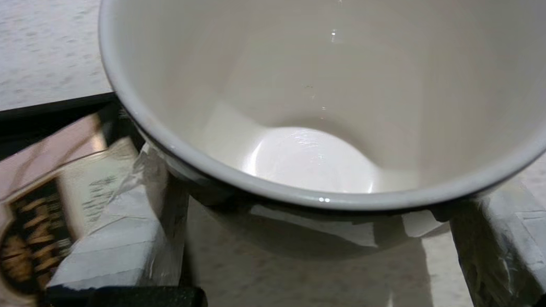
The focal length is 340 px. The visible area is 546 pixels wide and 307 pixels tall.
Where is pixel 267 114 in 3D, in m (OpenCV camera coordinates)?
(-0.002, -0.016, 0.136)

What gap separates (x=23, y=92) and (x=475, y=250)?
0.200 metres

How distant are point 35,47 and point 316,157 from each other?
6.28 inches

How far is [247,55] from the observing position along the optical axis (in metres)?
0.117

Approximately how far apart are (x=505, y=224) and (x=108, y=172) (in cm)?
13.3

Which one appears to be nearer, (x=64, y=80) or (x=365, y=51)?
(x=365, y=51)

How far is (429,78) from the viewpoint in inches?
4.15

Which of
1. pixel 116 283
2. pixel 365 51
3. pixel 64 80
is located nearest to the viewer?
pixel 116 283

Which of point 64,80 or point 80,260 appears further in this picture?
point 64,80

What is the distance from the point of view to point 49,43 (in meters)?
0.180

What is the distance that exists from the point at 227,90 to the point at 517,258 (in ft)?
0.312

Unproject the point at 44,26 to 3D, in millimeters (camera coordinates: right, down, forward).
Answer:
(-125, -69, 184)

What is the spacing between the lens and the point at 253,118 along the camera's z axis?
13.3 centimetres

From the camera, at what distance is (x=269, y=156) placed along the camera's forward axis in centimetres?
13.7

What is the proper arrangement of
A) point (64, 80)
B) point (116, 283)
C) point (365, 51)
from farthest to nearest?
point (64, 80), point (365, 51), point (116, 283)

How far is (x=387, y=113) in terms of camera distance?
0.407 feet

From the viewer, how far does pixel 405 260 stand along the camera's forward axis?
143 mm

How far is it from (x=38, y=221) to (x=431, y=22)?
15.6cm

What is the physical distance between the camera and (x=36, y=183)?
0.447ft

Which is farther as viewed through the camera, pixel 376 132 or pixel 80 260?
pixel 376 132

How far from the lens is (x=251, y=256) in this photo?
0.143 metres

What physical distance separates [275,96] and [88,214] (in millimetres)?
85

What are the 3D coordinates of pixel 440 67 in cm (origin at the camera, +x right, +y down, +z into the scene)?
(5.1, -2.6, 10.1)
